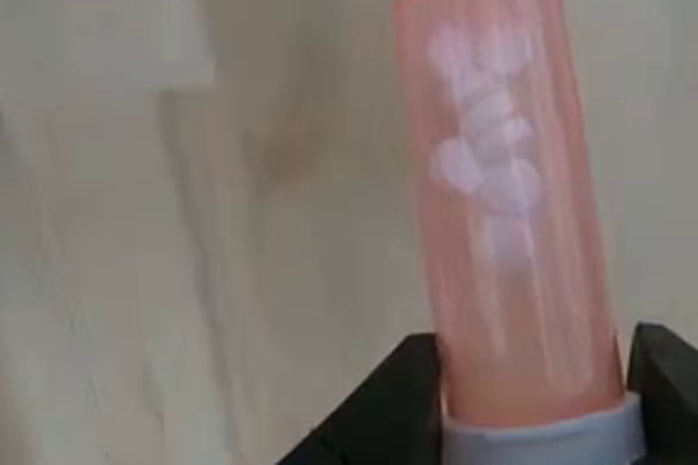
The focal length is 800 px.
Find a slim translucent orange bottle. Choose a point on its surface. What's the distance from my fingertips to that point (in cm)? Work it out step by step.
Where the fingertips would meet: at (518, 368), depth ~ 10.9 cm
Slim translucent orange bottle: at (540, 407), depth ~ 10.2 cm
Forward = object depth - fingertip depth = 10.2 - 10.9 = -0.7 cm
Right of the fingertips ~ 0.2 cm
Down from the fingertips ~ 0.4 cm
Total distance = sqrt(forward**2 + right**2 + down**2) = sqrt((-0.7)**2 + 0.2**2 + 0.4**2) = 0.8 cm
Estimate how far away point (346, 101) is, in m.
0.29
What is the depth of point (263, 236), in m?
0.30
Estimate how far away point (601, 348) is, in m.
0.11
